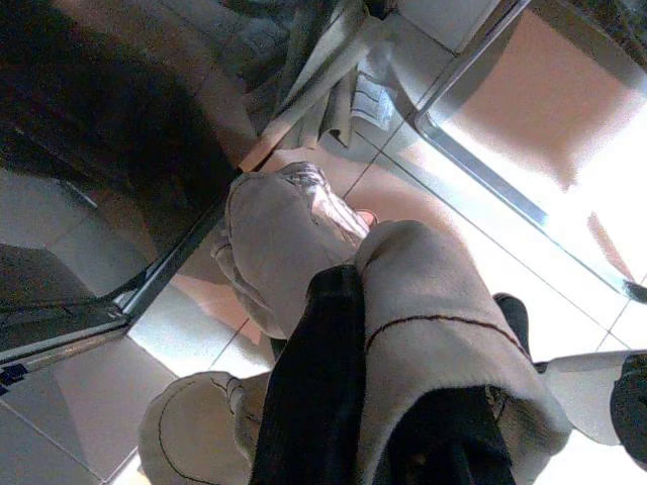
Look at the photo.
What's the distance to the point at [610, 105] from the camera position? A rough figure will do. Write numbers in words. seventy centimetres
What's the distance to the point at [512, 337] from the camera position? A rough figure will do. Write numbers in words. six centimetres
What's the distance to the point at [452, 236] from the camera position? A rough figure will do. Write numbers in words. sixty-nine centimetres
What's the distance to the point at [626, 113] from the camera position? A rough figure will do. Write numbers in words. seventy centimetres
